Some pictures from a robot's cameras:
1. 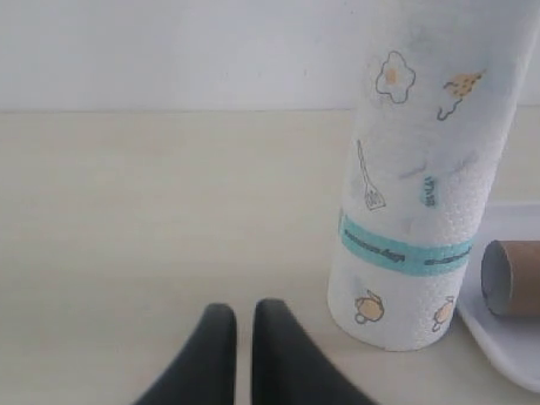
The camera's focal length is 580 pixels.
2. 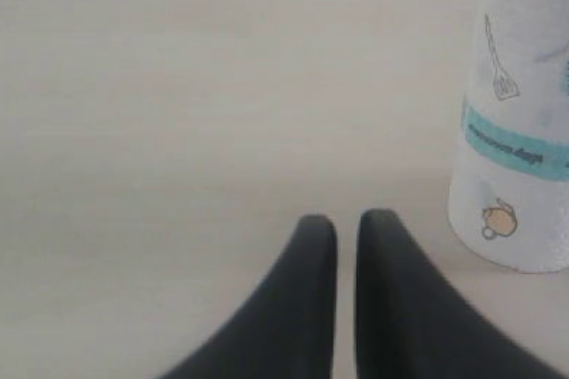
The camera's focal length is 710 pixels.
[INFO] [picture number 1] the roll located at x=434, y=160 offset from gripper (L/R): Right by 4 in
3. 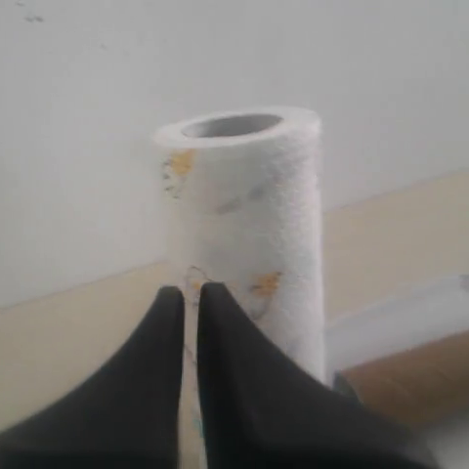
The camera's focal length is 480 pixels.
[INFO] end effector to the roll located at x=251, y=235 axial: 4 in
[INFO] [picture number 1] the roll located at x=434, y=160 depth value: 12 in
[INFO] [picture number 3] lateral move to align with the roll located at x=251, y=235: Right by 1 in
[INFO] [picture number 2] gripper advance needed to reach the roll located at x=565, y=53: 7 in
